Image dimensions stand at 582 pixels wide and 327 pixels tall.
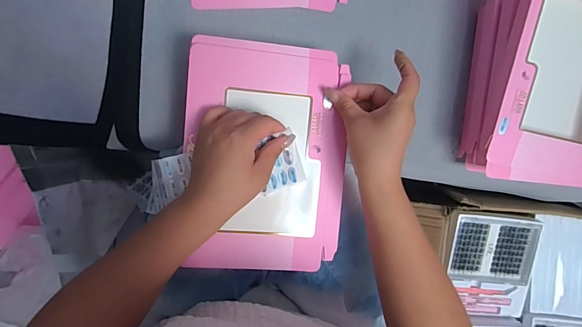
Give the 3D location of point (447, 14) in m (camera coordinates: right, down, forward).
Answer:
(0.203, -0.194, 0.469)

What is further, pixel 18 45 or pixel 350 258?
pixel 350 258

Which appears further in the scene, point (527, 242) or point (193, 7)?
point (527, 242)

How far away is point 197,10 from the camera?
428 mm

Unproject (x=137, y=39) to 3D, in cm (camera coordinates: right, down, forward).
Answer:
(-17.6, -14.2, 41.4)

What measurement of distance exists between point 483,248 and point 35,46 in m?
0.672

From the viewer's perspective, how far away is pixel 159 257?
1.092ft

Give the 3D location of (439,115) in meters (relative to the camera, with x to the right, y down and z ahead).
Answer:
(0.192, -0.062, 0.468)

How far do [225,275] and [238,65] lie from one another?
0.254 meters

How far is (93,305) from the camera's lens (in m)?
0.331

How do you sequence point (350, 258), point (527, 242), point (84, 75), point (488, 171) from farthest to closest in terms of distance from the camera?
1. point (527, 242)
2. point (350, 258)
3. point (488, 171)
4. point (84, 75)

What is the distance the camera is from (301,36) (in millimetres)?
440

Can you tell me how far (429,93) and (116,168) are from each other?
60.4cm

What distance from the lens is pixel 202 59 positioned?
1.232ft

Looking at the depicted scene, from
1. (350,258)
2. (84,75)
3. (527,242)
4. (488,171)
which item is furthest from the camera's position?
(527,242)

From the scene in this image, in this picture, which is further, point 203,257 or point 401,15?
point 401,15

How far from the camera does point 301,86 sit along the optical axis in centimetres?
39.4

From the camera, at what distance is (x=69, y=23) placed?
33.1 cm

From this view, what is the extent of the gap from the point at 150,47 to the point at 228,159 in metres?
0.193

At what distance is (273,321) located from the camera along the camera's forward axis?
1.097 ft

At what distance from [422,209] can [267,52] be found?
0.385m

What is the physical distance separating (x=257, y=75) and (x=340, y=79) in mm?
93

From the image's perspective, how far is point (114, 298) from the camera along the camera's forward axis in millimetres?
331
